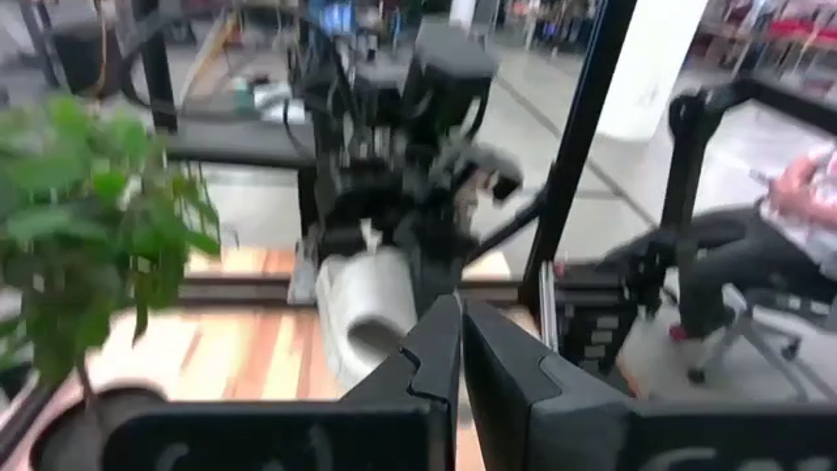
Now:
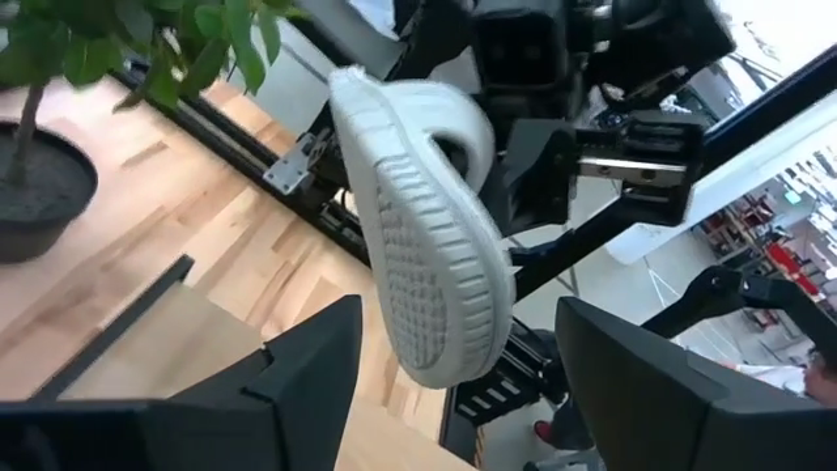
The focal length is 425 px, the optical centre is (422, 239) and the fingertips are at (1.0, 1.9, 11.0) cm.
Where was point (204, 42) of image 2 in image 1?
[157, 253]
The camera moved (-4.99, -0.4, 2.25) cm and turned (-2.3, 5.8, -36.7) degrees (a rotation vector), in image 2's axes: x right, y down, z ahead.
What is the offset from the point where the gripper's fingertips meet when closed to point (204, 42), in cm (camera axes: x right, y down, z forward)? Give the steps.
In image 1: (157, 253)
Lens distortion: small
Without the rotation = (157, 253) rotated by (2.3, -5.8, 36.7) degrees = (148, 50)
Shift in x = 148 − 204 = -56 px
Pixels from centre = 148 − 422 = -274 px
Depth = (focal length × move right − pixels from centre × move ahead) / shift = (425 × (-4.99) − (-274) × 2.25) / (-56) = (-2120.75 − (-616.5)) / (-56) = -1504.25 / (-56) = 26.9 cm
Right of the camera ≈ -14.0 cm
Down from the camera ≈ -12.6 cm
From the fingertips = (right, down, depth) − fingertips = (-14.0, -12.6, 26.9) − (1.0, 1.9, 11.0) = (-15.0, -14.5, 15.9) cm
Between the fingers? no
